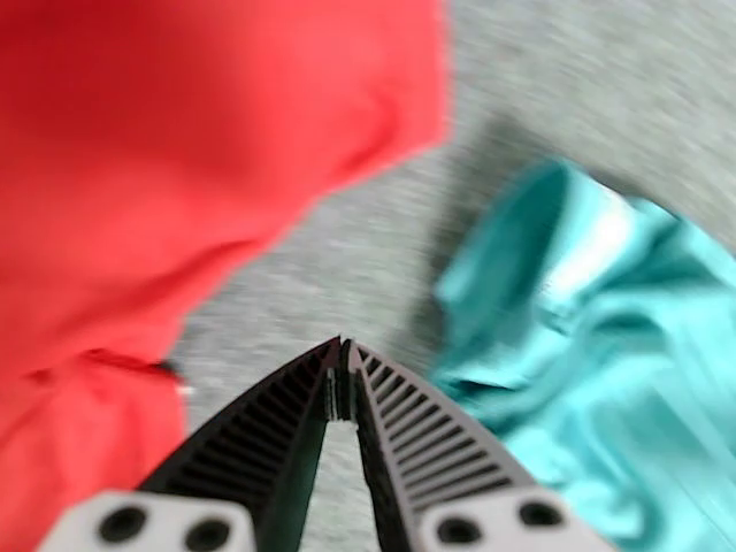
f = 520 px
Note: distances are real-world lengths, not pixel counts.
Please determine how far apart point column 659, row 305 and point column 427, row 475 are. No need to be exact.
About 14 cm.
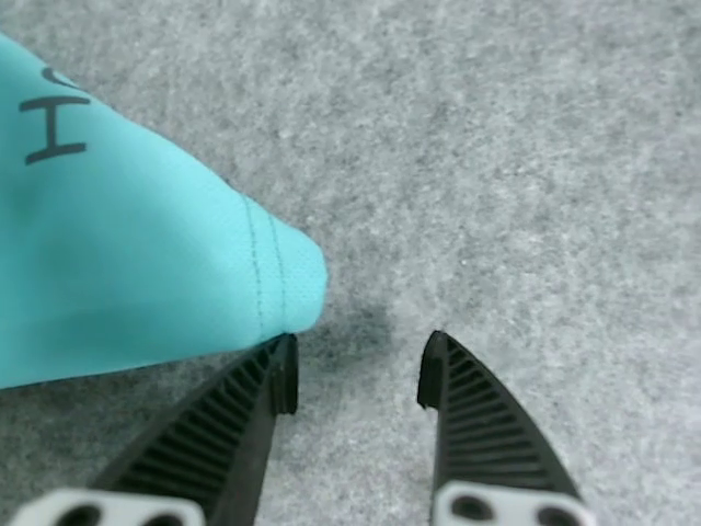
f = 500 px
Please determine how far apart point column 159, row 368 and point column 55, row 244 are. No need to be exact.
About 5 cm.
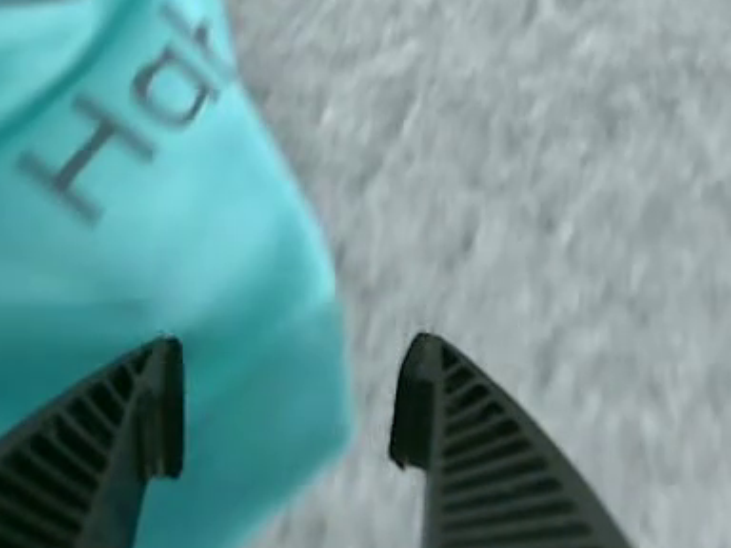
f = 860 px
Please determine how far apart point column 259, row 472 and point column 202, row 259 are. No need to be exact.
About 4 cm.
